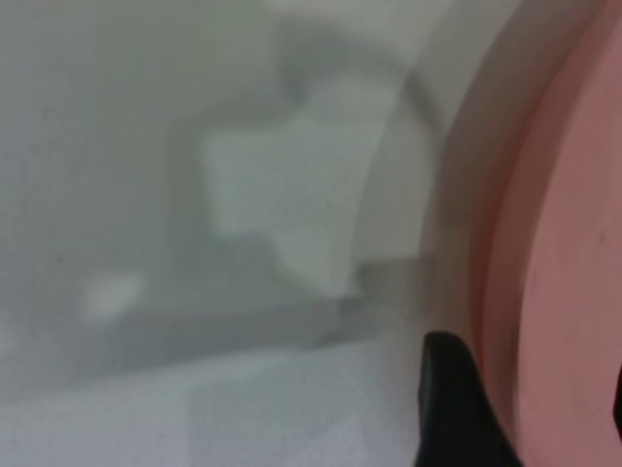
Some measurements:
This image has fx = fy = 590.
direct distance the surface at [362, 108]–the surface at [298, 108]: 1.6 centimetres
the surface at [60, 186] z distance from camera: 12.1 centimetres
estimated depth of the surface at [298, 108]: 13.6 centimetres
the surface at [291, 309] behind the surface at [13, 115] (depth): 2.7 centimetres
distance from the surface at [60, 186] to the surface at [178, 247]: 2.7 centimetres
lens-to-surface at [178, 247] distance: 13.1 centimetres
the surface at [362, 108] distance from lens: 14.2 centimetres
